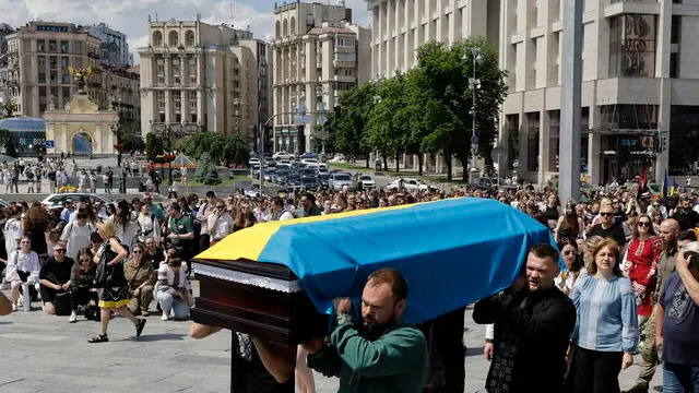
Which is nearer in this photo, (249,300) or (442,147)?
(249,300)

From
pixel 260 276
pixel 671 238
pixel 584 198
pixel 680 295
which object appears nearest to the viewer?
pixel 260 276

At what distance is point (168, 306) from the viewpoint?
1313 centimetres

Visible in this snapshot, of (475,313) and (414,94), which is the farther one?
(414,94)

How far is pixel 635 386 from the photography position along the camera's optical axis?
808 centimetres

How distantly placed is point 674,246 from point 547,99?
48898 mm

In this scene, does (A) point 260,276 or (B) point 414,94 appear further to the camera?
(B) point 414,94

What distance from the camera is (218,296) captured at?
17.5 ft

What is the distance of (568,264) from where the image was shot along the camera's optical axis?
9320mm

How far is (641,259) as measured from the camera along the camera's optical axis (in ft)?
30.7

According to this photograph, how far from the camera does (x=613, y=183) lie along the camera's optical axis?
1820 inches

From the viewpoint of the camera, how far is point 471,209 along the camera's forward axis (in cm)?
665

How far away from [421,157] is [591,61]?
20926 mm

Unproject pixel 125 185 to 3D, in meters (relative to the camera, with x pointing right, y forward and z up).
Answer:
(-14.52, 51.16, 0.74)

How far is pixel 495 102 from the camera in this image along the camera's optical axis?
193ft

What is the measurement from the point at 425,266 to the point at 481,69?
54.0 meters

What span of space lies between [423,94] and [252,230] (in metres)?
53.7

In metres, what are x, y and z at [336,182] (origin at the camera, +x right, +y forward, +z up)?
(-0.82, 51.41, 0.89)

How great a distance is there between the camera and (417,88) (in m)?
58.8

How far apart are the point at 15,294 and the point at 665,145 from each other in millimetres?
41536

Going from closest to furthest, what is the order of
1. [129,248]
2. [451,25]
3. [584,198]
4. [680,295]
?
[680,295]
[129,248]
[584,198]
[451,25]

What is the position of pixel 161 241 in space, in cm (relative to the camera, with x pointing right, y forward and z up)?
(-400, 1678, -96)

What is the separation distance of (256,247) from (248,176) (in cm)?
6456
